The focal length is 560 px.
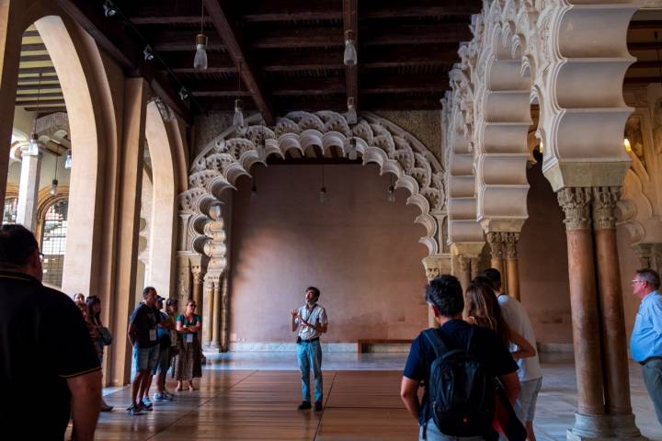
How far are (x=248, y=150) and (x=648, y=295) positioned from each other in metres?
7.93

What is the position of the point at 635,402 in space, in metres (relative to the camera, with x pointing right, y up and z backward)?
(3.44, -2.06, -6.29)

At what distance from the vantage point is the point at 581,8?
159 inches

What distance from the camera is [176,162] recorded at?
10.3 meters

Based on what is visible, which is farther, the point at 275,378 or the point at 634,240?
the point at 634,240

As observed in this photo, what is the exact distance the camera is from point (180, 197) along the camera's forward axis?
1042cm

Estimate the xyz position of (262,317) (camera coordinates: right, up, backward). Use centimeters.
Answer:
(-177, -251, -1443)

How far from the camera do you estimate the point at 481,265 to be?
12.7 meters

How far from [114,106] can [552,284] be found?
1065cm

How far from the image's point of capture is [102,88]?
24.2 ft

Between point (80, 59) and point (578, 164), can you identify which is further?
point (80, 59)

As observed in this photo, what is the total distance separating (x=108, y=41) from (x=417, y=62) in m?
4.33

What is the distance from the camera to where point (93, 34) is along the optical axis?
6.88 metres

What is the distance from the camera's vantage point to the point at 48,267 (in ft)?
50.3

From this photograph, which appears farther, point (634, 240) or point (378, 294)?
point (378, 294)

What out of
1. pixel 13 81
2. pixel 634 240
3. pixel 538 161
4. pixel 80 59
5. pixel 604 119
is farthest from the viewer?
pixel 538 161

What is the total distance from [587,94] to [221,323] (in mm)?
11553

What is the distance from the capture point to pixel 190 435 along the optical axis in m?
4.61

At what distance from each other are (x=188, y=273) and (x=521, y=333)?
7.95m

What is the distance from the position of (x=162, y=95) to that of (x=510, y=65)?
18.3 feet

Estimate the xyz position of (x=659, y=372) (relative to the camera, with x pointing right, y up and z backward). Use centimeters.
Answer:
(221, -102, -374)

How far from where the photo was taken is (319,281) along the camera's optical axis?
1446cm

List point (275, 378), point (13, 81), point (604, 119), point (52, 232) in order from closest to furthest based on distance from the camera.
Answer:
1. point (604, 119)
2. point (13, 81)
3. point (275, 378)
4. point (52, 232)
